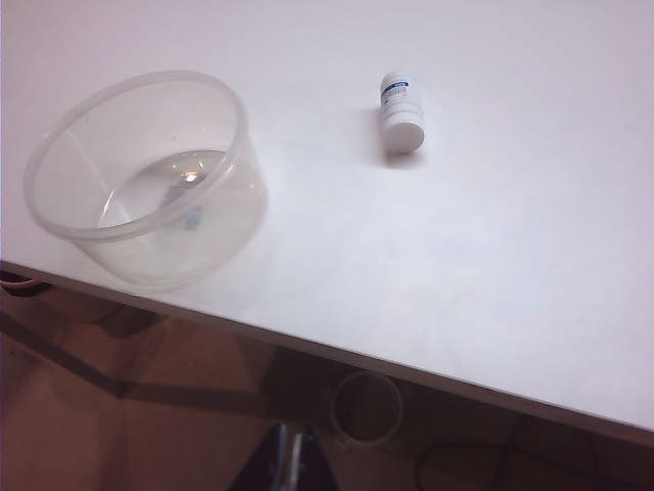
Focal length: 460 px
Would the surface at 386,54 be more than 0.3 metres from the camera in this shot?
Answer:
Yes
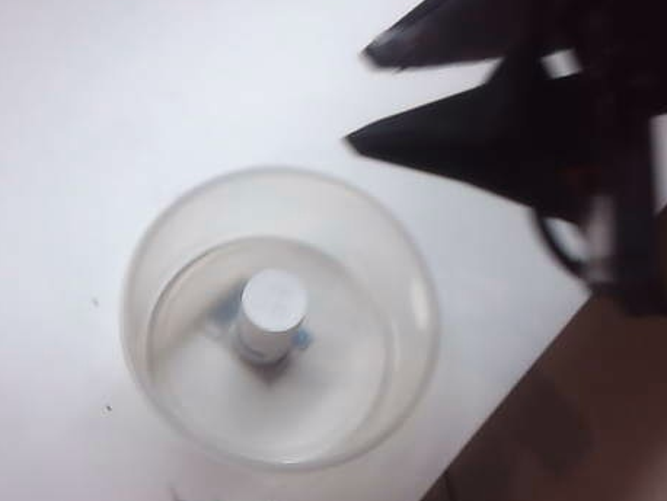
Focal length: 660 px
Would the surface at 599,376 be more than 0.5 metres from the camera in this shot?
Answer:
Yes
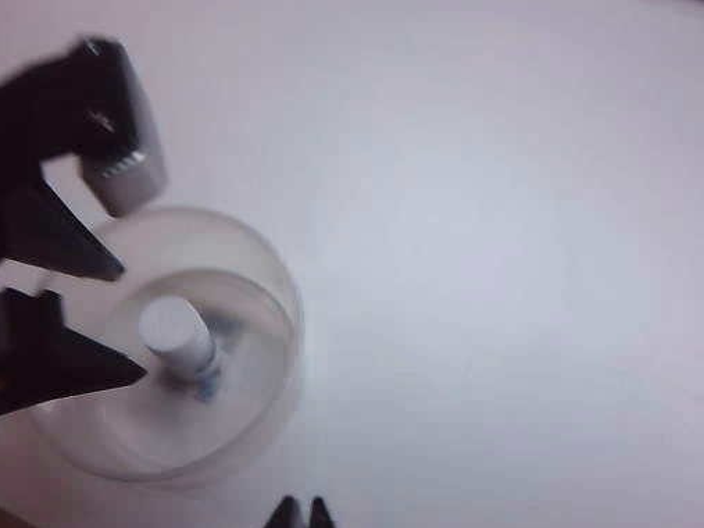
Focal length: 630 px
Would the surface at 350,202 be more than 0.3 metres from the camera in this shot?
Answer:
Yes
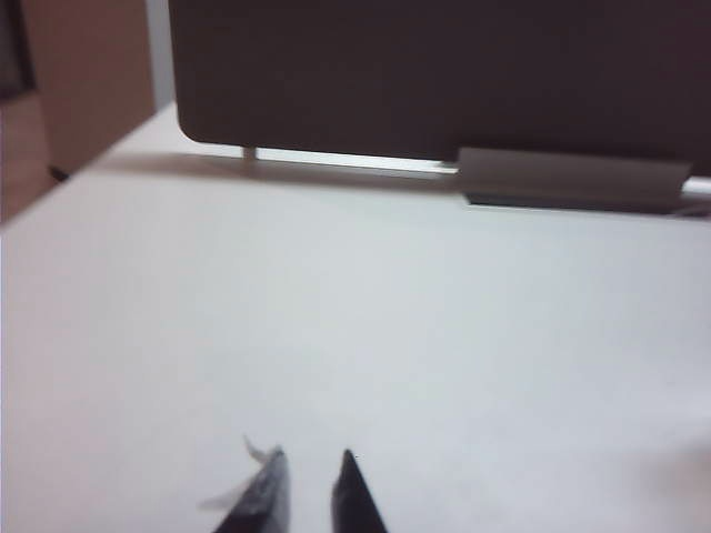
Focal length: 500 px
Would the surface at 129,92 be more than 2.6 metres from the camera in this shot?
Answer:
No
